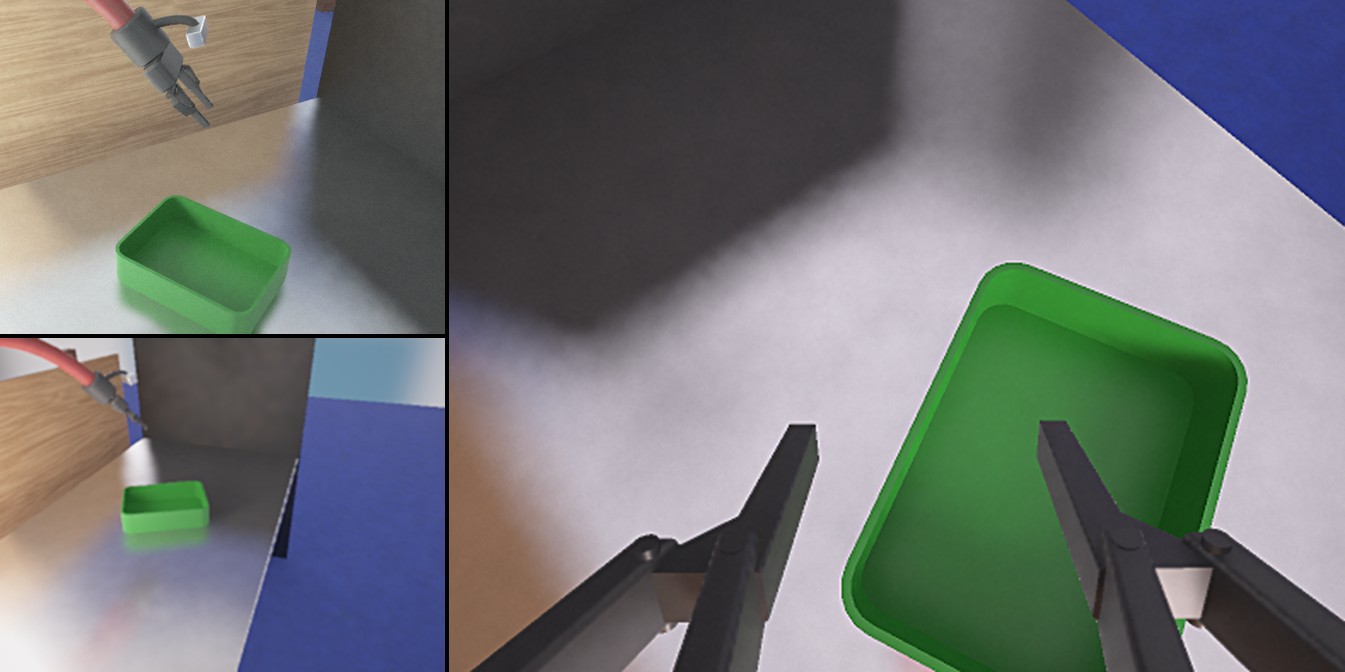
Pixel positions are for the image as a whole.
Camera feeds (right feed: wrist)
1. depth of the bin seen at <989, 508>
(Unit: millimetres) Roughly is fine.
Roughly 393 millimeters
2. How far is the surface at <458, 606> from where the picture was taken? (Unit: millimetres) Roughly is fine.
Roughly 391 millimeters
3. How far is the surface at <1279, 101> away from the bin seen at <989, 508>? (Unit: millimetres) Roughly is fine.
Roughly 1422 millimeters
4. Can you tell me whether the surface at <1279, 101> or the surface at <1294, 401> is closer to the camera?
The surface at <1294, 401>
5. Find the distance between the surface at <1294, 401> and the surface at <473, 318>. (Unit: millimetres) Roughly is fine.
Roughly 692 millimeters
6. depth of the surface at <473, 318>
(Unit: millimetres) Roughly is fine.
Roughly 473 millimeters
